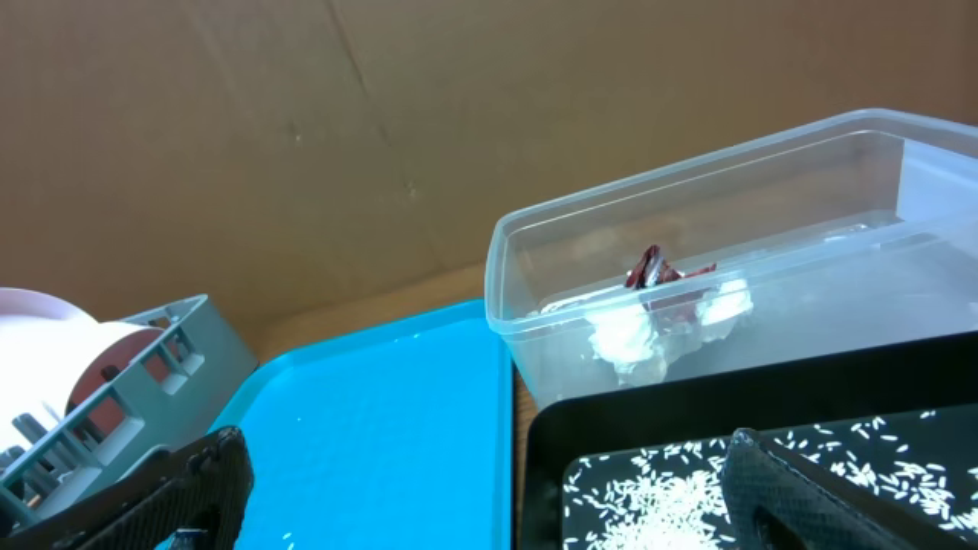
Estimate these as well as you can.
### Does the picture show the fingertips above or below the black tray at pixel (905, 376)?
Below.

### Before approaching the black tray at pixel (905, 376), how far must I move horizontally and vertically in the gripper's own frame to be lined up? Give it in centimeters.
Right: 22.3cm / down: 8.8cm.

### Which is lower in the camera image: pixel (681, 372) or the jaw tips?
The jaw tips.

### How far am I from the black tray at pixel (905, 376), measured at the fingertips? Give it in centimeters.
28.0cm.

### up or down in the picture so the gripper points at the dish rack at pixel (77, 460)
Down.

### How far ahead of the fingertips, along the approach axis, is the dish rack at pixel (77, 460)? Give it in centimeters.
21.6cm.

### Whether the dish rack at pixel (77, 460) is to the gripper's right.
No.

